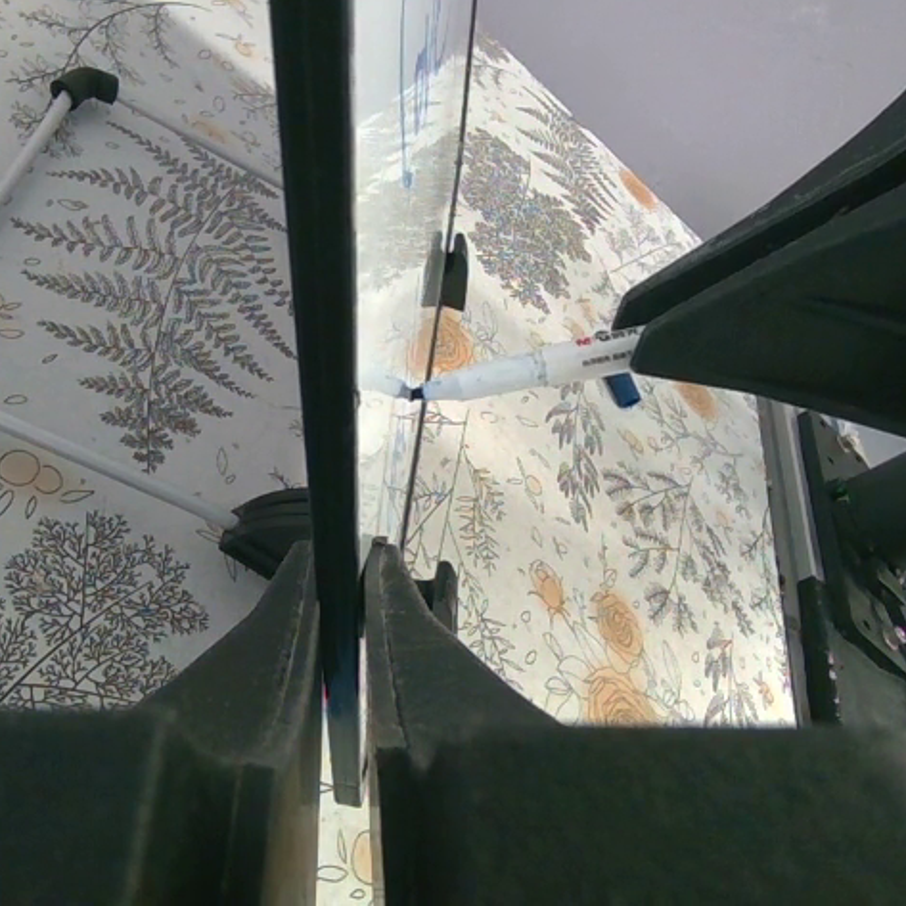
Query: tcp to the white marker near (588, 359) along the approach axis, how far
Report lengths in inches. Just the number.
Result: 2.6
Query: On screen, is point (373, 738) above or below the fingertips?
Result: below
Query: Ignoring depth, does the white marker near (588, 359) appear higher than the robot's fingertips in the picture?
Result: yes
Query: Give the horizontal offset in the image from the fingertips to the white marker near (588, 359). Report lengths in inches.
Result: 2.3 to the right
